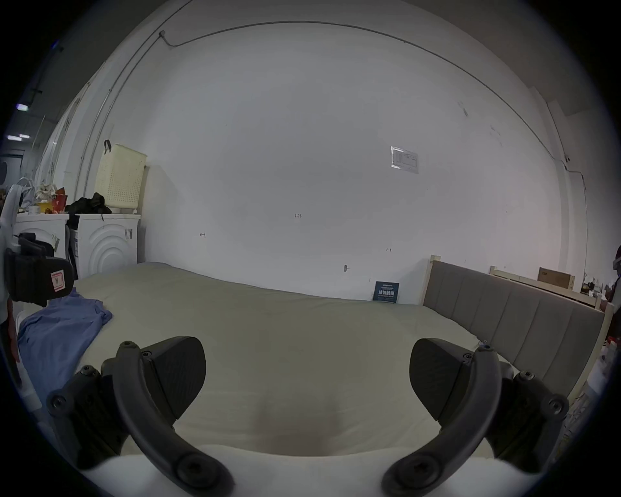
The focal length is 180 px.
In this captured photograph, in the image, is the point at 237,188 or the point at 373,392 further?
the point at 237,188

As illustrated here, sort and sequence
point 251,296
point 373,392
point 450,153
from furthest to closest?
point 450,153 > point 251,296 > point 373,392

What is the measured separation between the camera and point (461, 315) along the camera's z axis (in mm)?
674

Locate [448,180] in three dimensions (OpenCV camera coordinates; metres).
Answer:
(1.060, -0.528, 1.090)

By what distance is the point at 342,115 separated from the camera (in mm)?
1042

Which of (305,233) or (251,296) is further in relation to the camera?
(305,233)

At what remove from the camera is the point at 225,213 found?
1107 millimetres

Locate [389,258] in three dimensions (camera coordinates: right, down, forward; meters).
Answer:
(0.519, 0.064, 1.141)

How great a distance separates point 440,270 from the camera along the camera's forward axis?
0.958 meters

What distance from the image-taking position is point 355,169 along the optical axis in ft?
3.568

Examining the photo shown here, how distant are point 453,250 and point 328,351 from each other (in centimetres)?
124.4

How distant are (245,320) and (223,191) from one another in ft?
2.808

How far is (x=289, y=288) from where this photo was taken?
114.9 centimetres

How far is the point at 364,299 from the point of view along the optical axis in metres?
1.164

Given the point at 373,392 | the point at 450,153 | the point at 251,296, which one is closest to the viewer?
the point at 373,392

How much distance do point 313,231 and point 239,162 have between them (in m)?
0.674

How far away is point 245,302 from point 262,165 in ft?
2.717

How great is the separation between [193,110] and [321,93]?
1.030 m

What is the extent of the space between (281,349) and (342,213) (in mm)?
854

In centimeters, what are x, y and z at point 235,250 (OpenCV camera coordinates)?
(-48.5, 0.8, 112.8)

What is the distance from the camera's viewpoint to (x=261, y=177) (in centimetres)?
108.6

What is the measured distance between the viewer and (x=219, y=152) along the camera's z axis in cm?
106.2
